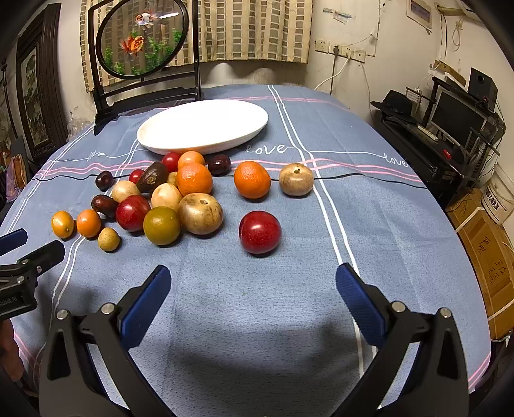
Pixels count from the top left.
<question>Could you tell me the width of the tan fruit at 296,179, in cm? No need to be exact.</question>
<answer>The width of the tan fruit at 296,179 is 4 centimetres.</answer>
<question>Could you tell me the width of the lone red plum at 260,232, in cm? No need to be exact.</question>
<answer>The width of the lone red plum at 260,232 is 4 centimetres.</answer>
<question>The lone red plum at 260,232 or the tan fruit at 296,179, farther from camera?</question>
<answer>As for the lone red plum at 260,232 and the tan fruit at 296,179, the farther away is the tan fruit.</answer>
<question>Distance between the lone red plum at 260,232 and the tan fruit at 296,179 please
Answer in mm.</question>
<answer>The distance separating the lone red plum at 260,232 and the tan fruit at 296,179 is roughly 89 millimetres.</answer>
